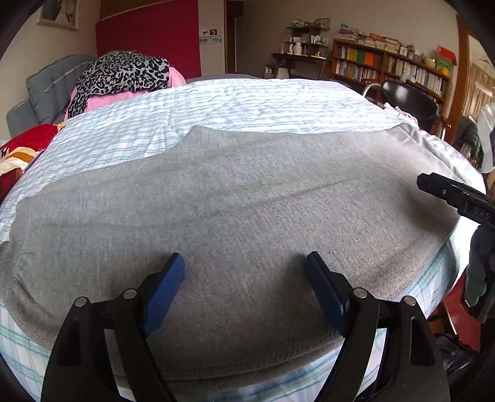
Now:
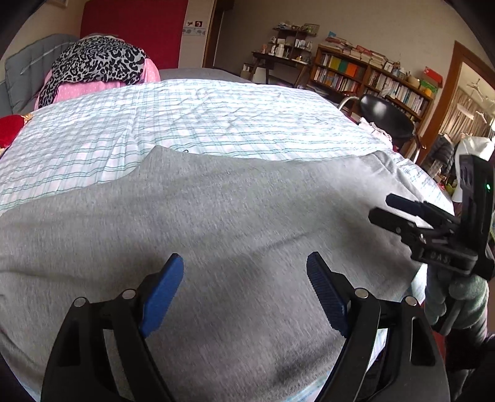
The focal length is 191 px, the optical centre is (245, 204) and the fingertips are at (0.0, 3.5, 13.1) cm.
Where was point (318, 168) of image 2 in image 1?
[347, 136]
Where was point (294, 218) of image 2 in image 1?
[329, 171]
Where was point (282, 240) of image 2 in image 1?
[320, 186]
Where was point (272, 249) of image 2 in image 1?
[311, 191]
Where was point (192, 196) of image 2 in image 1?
[233, 155]
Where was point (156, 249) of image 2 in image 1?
[200, 196]
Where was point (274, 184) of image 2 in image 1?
[307, 146]
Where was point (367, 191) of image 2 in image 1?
[396, 155]
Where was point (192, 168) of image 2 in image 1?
[230, 141]
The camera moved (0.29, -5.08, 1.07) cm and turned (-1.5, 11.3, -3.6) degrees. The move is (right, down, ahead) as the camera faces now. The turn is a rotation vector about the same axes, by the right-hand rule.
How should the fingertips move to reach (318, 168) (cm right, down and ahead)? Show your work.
Match in image 1: (347, 136)
Lens distortion: too large to triangulate
Depth ≈ 26.5 cm
Right of the camera ≈ 10.9 cm
Down from the camera ≈ -5.3 cm
From the fingertips = (right, down, depth) - fingertips = (10.9, -5.3, 26.5) - (0.0, 3.5, 13.1) = (10.9, -8.8, 13.4) cm
Would closing now pinch that exact spot? no
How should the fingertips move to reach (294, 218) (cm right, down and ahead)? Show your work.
Match in image 1: (329, 171)
Lens distortion: small
Without the rotation = (329, 171) rotated by (1.5, -11.3, 3.6) degrees = (289, 172)
Disparity in y = 172 - 218 = -46 px
Pixels from centre = 172 - 204 = -32 px
Depth = (focal length × move down - pixels from centre × move ahead) / disparity = (191 × (-5.08) - (-32) × 1.07) / (-46) = (-970.28 - (-34.24)) / (-46) = -936.04 / (-46) = 20.3 cm
Right of the camera ≈ 5.4 cm
Down from the camera ≈ 1.5 cm
From the fingertips = (right, down, depth) - fingertips = (5.4, 1.5, 20.3) - (0.0, 3.5, 13.1) = (5.4, -2.0, 7.2) cm
Would closing now pinch that exact spot? no
